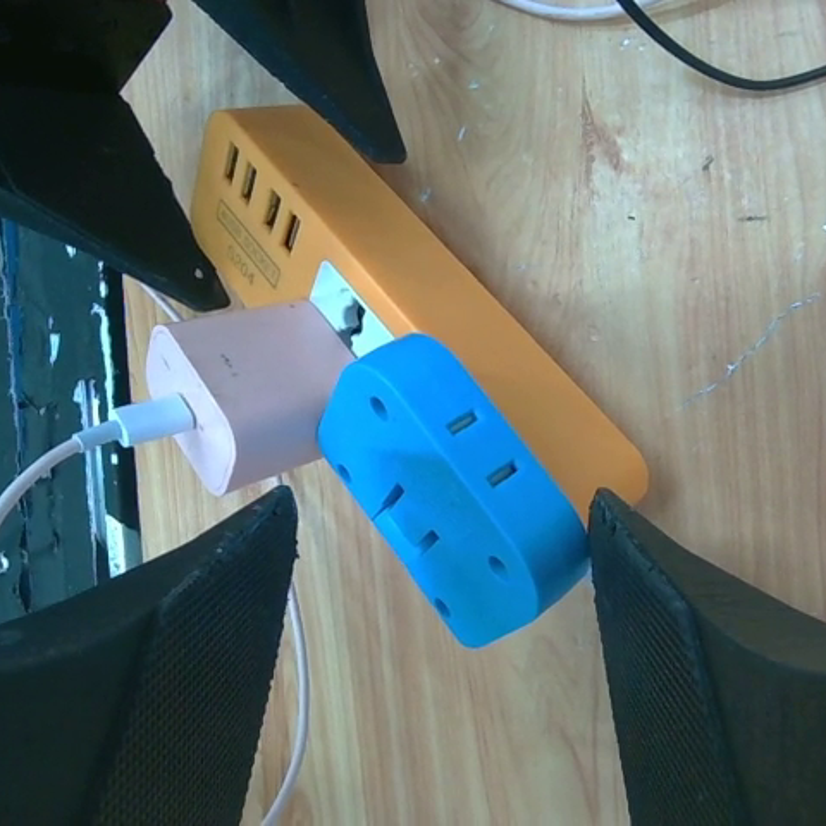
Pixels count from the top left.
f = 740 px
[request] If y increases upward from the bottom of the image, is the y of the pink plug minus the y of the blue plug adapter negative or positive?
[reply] positive
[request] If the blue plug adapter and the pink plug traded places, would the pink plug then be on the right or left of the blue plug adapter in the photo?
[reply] right
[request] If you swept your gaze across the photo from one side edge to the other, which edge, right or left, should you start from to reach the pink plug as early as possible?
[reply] left
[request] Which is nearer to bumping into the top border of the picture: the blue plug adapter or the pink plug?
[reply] the pink plug
